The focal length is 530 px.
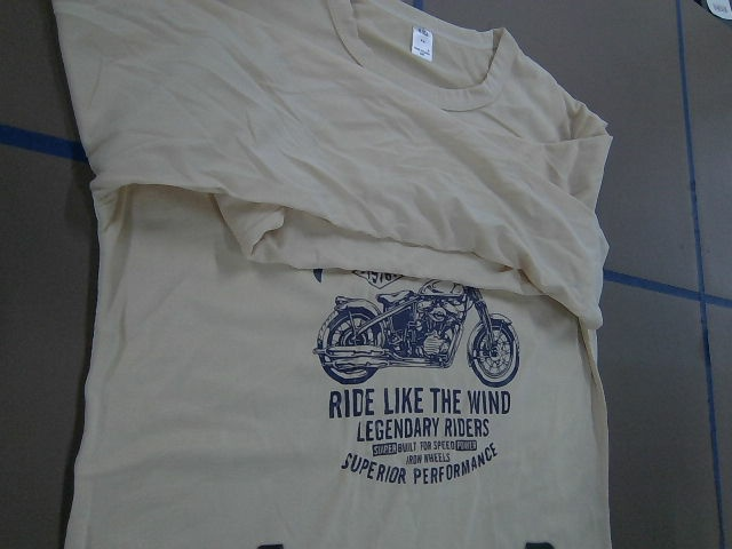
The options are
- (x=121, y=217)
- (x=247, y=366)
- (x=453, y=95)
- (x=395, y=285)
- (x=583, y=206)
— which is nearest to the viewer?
(x=121, y=217)

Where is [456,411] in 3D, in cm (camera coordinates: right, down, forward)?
(6.5, 9.7, 38.5)

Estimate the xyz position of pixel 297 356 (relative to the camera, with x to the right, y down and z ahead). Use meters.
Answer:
(-0.042, 0.048, 0.324)

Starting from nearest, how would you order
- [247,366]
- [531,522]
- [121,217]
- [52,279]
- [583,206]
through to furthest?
[52,279], [121,217], [247,366], [531,522], [583,206]

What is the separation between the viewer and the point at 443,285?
393 mm

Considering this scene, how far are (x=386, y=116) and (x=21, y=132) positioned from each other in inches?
8.98

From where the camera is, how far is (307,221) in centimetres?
33.6

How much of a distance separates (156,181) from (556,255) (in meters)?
0.315

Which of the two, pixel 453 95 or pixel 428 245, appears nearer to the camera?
pixel 428 245

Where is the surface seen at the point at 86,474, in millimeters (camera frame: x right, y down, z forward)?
(-135, 95, 256)

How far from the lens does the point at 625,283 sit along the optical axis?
515 mm

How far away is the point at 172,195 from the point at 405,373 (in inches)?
7.43

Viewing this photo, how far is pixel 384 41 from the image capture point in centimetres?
39.9

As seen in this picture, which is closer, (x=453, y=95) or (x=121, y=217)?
(x=121, y=217)

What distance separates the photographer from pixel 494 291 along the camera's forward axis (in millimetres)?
421

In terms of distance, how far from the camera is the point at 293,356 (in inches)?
12.71

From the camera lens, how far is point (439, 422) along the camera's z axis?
0.372 m

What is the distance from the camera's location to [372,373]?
352 mm

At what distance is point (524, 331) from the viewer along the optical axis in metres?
0.430

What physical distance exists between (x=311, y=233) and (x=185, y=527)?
180mm

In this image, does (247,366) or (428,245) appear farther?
(428,245)

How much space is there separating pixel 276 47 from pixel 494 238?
20.8cm

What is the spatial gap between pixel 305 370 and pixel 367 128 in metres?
0.175
